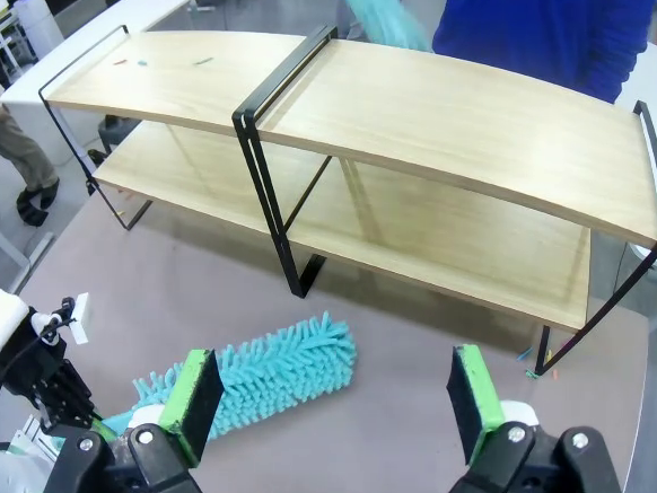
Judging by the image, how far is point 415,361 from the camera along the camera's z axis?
0.580m

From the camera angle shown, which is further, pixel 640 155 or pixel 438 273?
pixel 438 273

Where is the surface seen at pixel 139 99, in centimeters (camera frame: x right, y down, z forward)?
(-23.5, -18.2, 44.5)

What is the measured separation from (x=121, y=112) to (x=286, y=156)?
0.266 meters

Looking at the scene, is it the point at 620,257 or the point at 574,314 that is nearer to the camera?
the point at 574,314

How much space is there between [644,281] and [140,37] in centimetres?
191.2

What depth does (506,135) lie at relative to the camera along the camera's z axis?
1.145 feet

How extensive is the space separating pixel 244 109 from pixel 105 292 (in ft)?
1.726

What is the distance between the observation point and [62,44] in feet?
5.155

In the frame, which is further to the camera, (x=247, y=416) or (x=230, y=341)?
(x=230, y=341)

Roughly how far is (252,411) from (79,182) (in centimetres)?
217.7

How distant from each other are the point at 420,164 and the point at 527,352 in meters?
0.401

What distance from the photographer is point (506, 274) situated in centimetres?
46.6

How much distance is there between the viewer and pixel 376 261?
1.625ft

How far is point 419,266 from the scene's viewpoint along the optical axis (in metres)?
0.485

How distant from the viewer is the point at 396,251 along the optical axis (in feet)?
1.646

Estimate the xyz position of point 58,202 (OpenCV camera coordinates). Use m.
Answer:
(-1.597, -0.260, 2.025)

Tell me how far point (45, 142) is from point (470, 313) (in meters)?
3.037

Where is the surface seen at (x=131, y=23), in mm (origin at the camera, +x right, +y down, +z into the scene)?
(-844, -958, 1415)

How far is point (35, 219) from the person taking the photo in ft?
6.340

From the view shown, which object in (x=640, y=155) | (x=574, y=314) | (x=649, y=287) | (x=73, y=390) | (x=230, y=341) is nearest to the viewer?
(x=640, y=155)

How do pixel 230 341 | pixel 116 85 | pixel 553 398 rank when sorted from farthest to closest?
pixel 230 341 → pixel 553 398 → pixel 116 85

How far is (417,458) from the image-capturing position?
49.9cm
